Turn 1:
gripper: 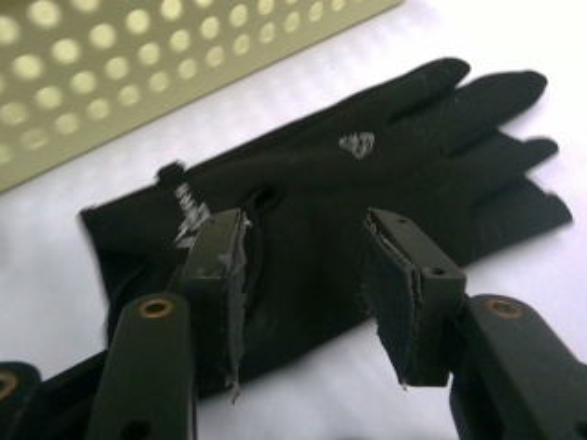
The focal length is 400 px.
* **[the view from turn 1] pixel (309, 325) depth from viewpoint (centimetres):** 14
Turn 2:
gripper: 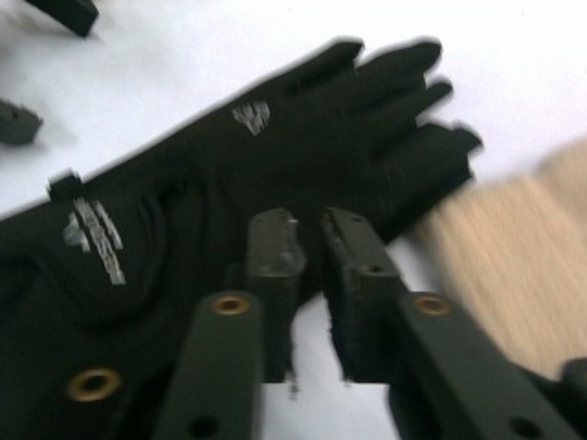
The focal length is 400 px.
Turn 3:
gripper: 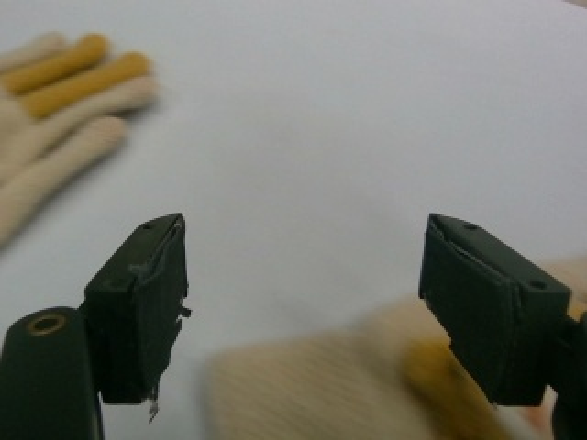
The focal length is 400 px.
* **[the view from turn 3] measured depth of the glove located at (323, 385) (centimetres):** 13
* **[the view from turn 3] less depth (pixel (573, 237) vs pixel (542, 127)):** pixel (573, 237)
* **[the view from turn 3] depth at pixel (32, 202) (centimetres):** 17
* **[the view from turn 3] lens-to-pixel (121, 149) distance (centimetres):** 19
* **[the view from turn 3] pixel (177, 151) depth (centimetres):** 19
